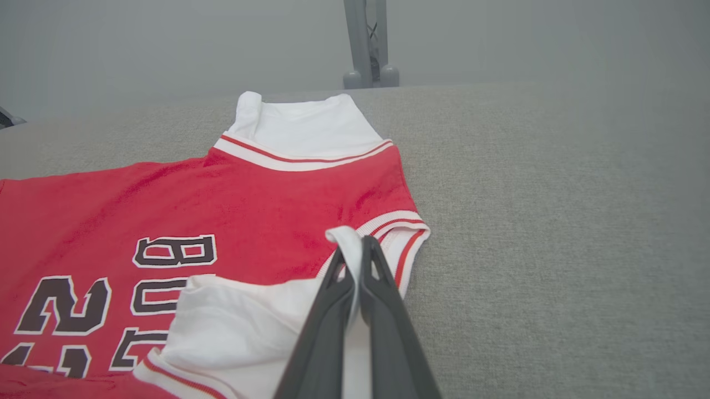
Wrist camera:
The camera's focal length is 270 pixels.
Check which of the sleeve at pixel column 244, row 316 and the surface at column 49, row 358 is farther from the camera.
Answer:
The surface at column 49, row 358 is further.
Distance of the surface at column 449, row 197 from camera < 10 cm? Yes or no?
Answer:
No.
How far is the surface at column 476, row 63 from where the picture was taken?
Answer:
Somewhere near 51.5 cm.
Give me the range from the camera to the surface at column 640, row 348.
Answer:
Roughly 13.2 cm from the viewpoint.
Which has more distance from the camera: the surface at column 397, row 27 or the surface at column 400, row 134?
Answer:
The surface at column 397, row 27 is deeper.
Between the surface at column 476, row 63 and the sleeve at pixel column 244, row 316, what's the distance?
Answer:
roughly 59.1 cm
I need to know: is the surface at column 367, row 102 over 11 cm from the camera? Yes or no?
Answer:
Yes.
Kindly provide the distance between the surface at column 49, row 358 and the surface at column 397, row 27.
Answer:
approx 60.1 cm
